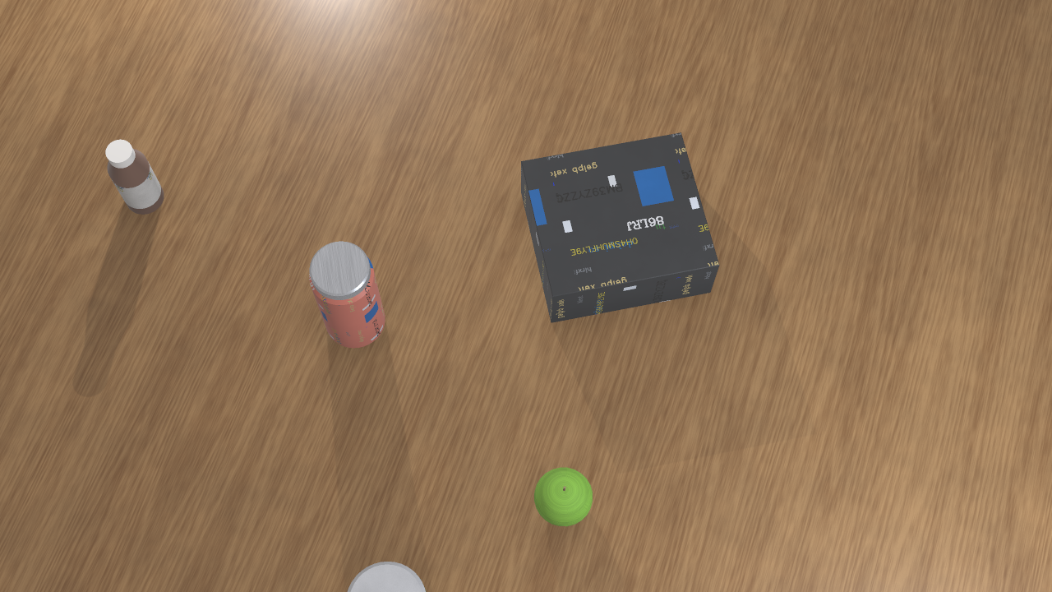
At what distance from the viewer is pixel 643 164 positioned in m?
1.542

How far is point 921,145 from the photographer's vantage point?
164.3 centimetres

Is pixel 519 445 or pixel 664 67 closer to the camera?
pixel 519 445

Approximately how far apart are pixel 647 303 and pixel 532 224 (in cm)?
16.3

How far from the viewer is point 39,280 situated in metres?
1.568

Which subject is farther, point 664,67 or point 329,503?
point 664,67

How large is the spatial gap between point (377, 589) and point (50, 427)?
16.69 inches

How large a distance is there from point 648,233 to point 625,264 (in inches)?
1.83

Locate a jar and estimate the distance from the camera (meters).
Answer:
(347,294), 1.397 meters

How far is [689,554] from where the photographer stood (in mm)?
1443

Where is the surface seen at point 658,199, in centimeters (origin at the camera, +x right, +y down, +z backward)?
(15.2, -11.1, -152.4)

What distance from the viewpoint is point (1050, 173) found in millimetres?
1629

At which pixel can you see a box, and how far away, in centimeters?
(617,227), 151.0 centimeters

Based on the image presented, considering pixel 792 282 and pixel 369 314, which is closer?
pixel 369 314

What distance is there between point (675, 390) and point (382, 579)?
0.392m

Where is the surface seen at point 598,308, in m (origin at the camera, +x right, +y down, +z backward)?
(0.084, 0.015, -1.538)

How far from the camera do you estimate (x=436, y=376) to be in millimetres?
1523

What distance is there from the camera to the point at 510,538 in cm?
145.0

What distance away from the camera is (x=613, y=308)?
5.076ft
